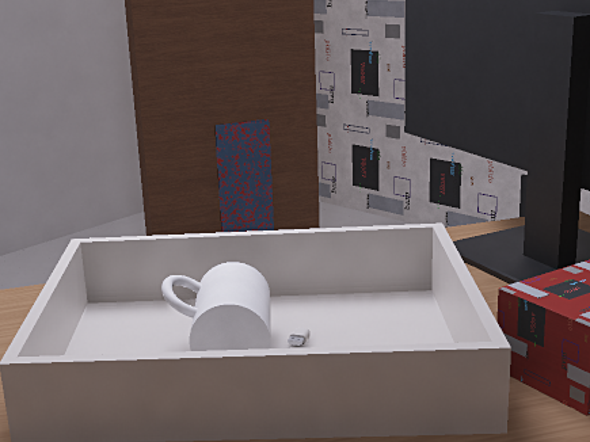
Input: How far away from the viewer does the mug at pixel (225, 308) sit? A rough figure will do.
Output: roughly 83 centimeters
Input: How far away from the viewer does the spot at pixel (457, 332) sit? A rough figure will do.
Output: roughly 89 centimeters
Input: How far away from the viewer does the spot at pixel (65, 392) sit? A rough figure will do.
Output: roughly 74 centimeters
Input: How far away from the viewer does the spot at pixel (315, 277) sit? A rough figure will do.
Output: roughly 102 centimeters
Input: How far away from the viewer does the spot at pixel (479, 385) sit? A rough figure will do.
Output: roughly 74 centimeters
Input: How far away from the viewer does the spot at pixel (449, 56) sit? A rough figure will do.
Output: roughly 120 centimeters
